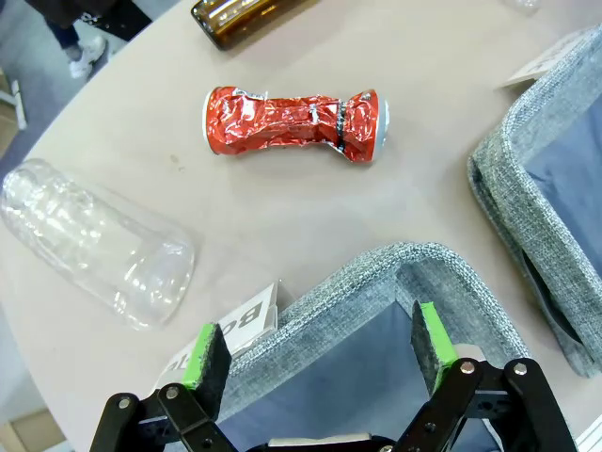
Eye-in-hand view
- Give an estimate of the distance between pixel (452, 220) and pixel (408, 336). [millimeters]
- 91 mm or so.
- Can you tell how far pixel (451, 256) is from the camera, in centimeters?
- Depth: 15.9 cm.
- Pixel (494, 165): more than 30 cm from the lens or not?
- no
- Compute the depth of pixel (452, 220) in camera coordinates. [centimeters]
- Approximately 23.8 cm.
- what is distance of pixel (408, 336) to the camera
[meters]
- 0.230 m or so.
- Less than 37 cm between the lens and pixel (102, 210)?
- yes
